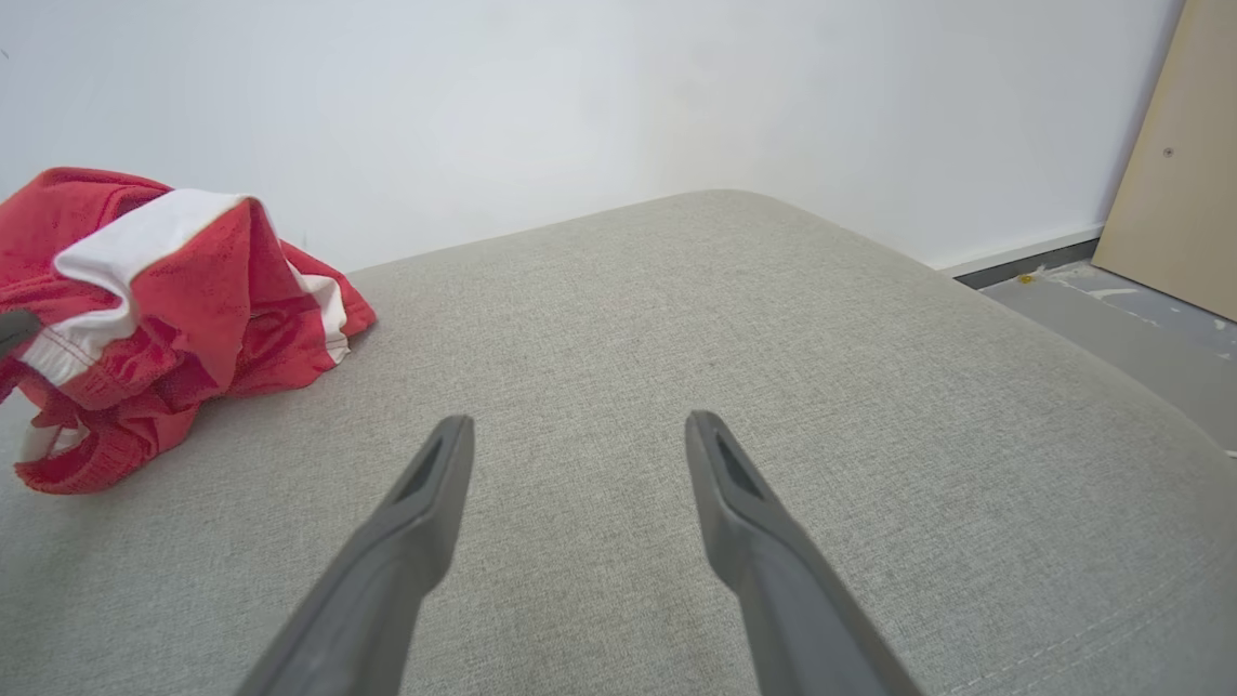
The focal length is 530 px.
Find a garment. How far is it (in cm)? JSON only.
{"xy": [191, 311], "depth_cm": 22.9}
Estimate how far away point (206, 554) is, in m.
0.224
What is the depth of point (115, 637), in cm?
20.2
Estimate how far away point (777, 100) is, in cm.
65.4
